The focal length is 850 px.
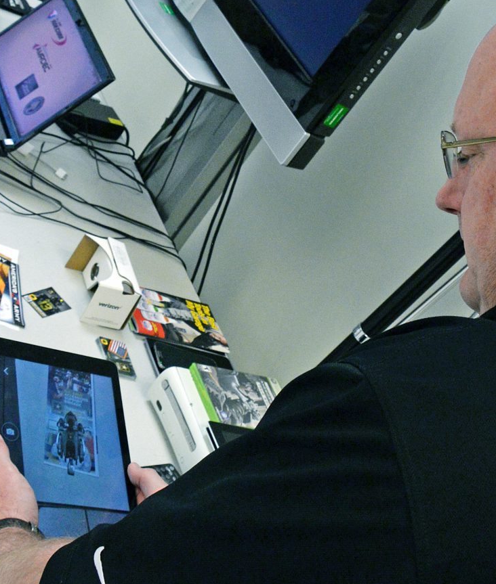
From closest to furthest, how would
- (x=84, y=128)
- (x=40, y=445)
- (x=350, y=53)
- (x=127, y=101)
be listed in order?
(x=40, y=445), (x=350, y=53), (x=84, y=128), (x=127, y=101)

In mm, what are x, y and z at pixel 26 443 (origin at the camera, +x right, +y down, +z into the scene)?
(-284, 193, 1157)

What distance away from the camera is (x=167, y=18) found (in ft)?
6.07

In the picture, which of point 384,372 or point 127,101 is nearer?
point 384,372

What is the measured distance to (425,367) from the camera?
68 centimetres

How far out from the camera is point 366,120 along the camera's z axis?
196 cm

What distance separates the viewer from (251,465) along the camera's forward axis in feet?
2.43

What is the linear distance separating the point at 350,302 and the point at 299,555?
1.33 meters

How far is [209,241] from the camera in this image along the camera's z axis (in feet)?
7.89

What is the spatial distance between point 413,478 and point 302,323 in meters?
1.45

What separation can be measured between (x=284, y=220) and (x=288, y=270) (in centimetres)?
13

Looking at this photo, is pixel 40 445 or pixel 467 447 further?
pixel 40 445

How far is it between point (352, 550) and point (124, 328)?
1007 mm

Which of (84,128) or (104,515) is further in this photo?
(84,128)

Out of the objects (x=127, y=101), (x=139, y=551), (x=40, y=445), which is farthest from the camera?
(x=127, y=101)

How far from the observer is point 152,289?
178cm

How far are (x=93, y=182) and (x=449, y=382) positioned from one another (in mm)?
1459

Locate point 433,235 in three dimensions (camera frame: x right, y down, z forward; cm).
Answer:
(40, -12, 179)

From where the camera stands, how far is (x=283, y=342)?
2.11 metres

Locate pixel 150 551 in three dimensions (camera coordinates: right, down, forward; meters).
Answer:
(-0.08, 0.22, 0.75)

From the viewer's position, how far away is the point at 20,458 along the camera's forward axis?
114cm

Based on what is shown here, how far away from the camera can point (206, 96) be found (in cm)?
217

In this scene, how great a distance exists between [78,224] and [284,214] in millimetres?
592
